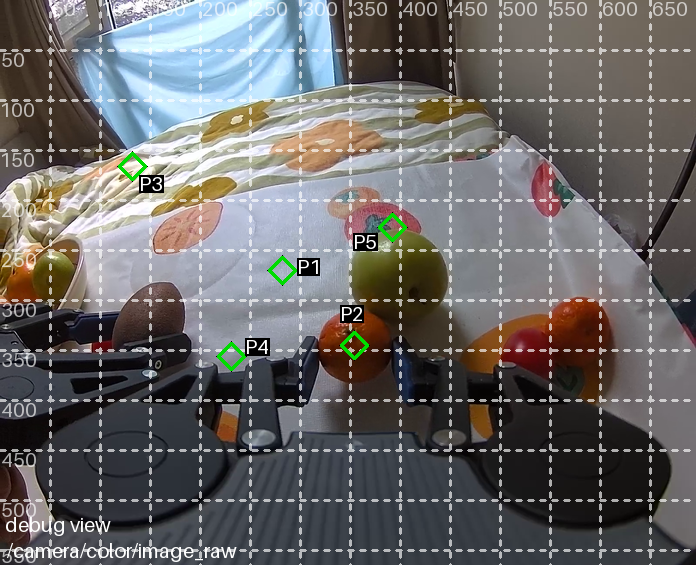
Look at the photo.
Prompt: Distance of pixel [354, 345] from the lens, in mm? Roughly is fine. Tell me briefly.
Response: I'd estimate 129 mm.

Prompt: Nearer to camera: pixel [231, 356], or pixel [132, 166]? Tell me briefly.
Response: I'd say pixel [231, 356].

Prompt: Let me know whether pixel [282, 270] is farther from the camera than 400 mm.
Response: No

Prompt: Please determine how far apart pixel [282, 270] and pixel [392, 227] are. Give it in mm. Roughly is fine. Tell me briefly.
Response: Looks like 91 mm.

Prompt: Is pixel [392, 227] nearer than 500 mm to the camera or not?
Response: Yes

